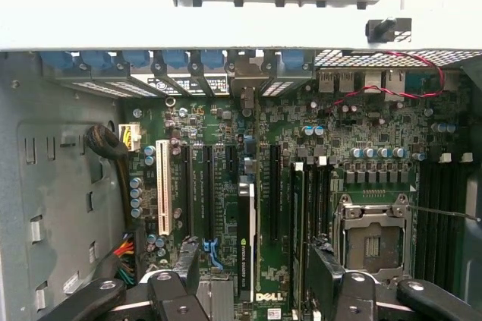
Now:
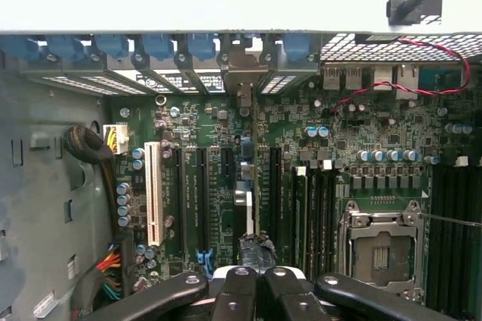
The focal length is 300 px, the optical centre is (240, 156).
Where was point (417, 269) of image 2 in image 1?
[406, 257]
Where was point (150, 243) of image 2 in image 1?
[161, 233]
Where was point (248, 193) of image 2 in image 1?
[251, 185]
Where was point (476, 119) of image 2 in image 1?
[460, 119]
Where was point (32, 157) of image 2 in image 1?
[61, 152]
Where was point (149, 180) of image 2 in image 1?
[160, 175]
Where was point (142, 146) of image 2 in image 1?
[153, 144]
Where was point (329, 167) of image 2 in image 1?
[325, 163]
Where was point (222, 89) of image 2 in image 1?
[227, 92]
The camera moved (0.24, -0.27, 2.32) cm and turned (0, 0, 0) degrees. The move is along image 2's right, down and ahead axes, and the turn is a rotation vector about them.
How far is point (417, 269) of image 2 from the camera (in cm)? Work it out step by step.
Same point in image 1: (406, 257)
Lens distortion: small
Without the rotation = (406, 257) rotated by (0, 0, 0) degrees = (406, 257)
Shift in y = 257 - 269 = -12 px
Pixels from centre = 257 - 156 = 101 px
Depth = (focal length * move down - pixels from centre * move ahead) / shift = (300 * (-0.27) - 101 * 2.32) / (-12) = (-81 - 234.32) / (-12) = -315.32 / (-12) = 26.3 cm
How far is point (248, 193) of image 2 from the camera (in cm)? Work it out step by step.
Same point in image 1: (251, 185)
Lens distortion: small
Without the rotation = (251, 185) rotated by (0, 0, 0) degrees = (251, 185)
Shift in y = 185 - 193 = -8 px, too small to triangulate
Depth: about 19.2 cm
